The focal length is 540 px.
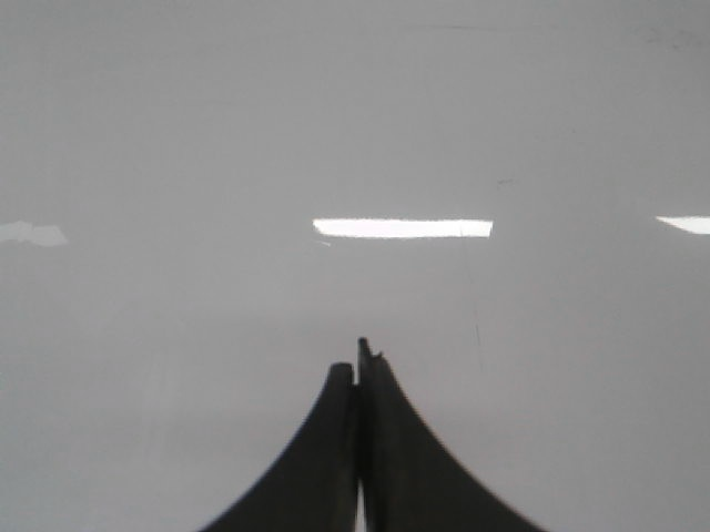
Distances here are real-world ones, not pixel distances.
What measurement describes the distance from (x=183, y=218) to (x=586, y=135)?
0.262 metres

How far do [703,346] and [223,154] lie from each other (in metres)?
0.329

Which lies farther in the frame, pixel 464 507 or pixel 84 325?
pixel 84 325

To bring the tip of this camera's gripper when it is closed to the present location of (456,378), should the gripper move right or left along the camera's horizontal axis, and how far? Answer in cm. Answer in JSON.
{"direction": "right", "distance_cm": 6.4}

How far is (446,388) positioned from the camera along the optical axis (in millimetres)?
350

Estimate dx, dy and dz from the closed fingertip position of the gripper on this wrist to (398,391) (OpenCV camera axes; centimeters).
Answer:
(0.5, -0.8, -2.1)

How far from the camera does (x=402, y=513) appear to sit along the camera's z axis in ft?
0.211

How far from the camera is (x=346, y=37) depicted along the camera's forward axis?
1.154ft

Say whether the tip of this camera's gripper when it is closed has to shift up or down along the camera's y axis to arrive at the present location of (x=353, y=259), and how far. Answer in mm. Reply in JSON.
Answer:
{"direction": "up", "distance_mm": 28}

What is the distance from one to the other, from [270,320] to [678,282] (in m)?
0.260

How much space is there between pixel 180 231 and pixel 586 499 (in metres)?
0.311

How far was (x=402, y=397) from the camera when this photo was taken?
94 millimetres

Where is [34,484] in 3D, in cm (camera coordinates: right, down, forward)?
(-20.2, 14.8, 35.1)

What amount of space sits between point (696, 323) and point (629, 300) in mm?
44

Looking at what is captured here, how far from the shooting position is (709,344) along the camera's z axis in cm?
34.8

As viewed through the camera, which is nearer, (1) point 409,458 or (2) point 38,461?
(1) point 409,458

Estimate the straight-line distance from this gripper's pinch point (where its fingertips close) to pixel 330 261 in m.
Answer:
0.236

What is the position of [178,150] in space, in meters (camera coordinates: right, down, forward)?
(-0.112, -0.067, 0.355)

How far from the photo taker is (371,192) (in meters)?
0.351

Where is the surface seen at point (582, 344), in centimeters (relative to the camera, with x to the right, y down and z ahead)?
(14.7, 5.8, 34.9)

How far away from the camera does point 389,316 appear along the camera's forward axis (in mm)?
350

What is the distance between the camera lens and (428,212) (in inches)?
13.77

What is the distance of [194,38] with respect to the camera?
0.355 meters

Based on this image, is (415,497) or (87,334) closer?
(415,497)

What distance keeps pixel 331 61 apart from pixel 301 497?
0.323 m
